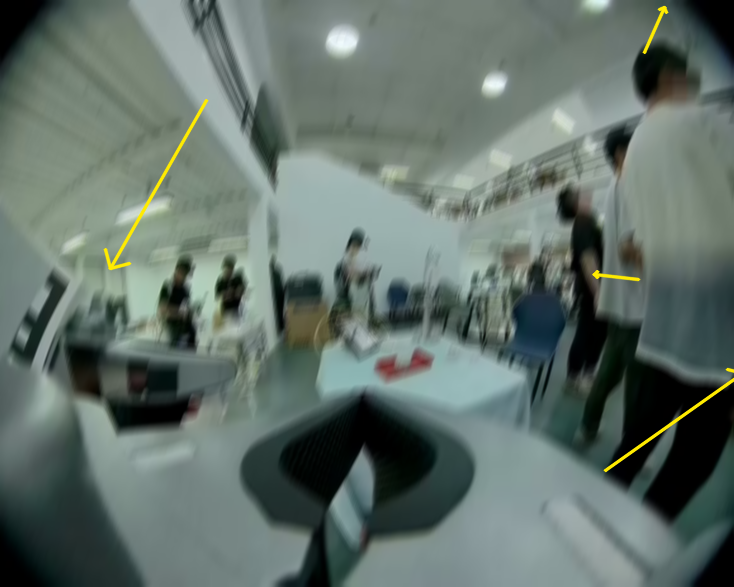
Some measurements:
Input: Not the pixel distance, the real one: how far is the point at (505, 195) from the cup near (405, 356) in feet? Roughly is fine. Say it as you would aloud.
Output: eighteen feet
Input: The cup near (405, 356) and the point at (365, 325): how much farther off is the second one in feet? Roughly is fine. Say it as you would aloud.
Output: one foot
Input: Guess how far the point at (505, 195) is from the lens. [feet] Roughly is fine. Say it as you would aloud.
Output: thirteen feet
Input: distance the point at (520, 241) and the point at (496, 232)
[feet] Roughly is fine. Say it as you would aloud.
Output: two feet
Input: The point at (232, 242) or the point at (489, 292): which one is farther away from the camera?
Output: the point at (232, 242)
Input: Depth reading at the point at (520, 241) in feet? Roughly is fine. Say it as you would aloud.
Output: fourteen feet
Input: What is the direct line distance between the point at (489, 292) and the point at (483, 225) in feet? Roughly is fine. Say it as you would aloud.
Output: eleven feet
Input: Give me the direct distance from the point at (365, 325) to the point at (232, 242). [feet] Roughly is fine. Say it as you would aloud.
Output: sixteen feet
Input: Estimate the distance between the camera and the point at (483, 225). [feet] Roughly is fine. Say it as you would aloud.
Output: fifteen feet
